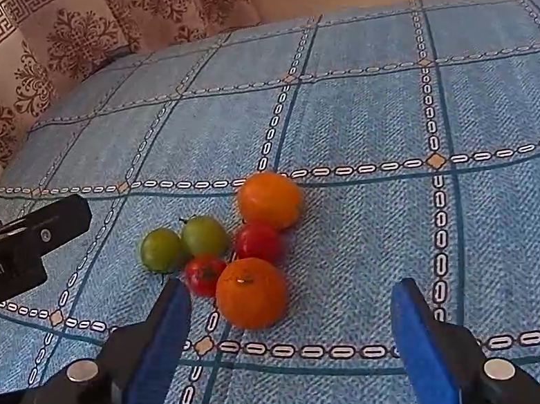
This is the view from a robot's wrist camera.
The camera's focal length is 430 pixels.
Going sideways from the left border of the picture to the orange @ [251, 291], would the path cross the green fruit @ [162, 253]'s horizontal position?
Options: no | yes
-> yes
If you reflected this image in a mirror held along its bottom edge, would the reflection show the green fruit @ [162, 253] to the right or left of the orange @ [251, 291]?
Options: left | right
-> left
